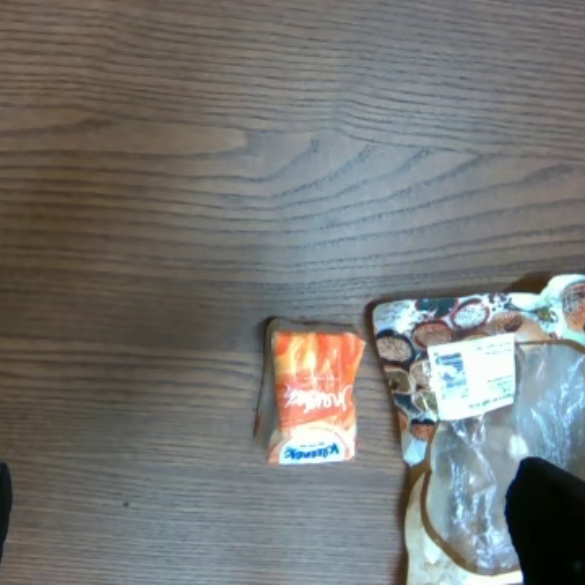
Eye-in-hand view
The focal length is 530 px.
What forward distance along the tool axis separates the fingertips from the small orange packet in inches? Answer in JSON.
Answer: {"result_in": 6.5}
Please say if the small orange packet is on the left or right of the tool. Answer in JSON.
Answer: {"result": "right"}
